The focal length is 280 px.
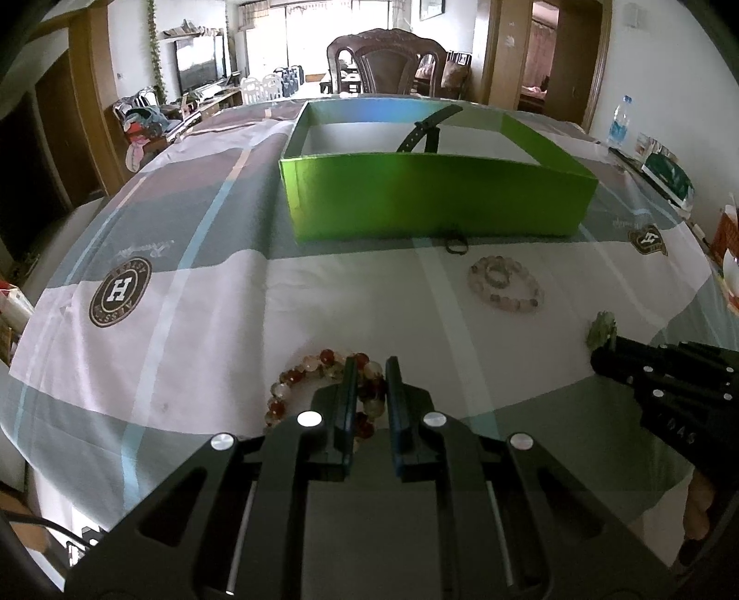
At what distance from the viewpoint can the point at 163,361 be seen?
147mm

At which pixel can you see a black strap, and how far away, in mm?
(422,133), 222 mm

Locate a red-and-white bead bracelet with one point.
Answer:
(296,377)

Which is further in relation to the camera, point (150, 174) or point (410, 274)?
point (150, 174)

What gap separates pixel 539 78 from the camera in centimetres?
368.2

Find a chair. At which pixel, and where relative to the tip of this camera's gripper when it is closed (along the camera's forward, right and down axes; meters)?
(387, 59), offset (0.667, 0.068, -0.907)

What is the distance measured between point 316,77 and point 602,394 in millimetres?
6196

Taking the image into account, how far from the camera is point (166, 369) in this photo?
0.144 meters

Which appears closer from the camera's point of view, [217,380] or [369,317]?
[217,380]

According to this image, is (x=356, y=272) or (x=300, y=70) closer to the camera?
(x=356, y=272)

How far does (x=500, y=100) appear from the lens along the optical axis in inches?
68.59

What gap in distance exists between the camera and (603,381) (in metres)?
0.140

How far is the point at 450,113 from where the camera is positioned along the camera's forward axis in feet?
0.697

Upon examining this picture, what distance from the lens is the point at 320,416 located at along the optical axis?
0.076m

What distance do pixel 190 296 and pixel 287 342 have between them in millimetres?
92

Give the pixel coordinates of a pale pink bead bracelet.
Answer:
(506, 283)

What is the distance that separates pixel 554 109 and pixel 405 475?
3.746m

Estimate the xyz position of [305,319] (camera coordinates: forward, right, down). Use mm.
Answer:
(174, -40, 17)

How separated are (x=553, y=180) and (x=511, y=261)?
8.1 centimetres

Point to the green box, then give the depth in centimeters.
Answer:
(434, 197), 19.6 centimeters

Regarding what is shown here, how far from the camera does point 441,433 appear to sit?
2.73 inches

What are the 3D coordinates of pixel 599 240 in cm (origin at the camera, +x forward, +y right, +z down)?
(24.5, 26.6, -6.0)
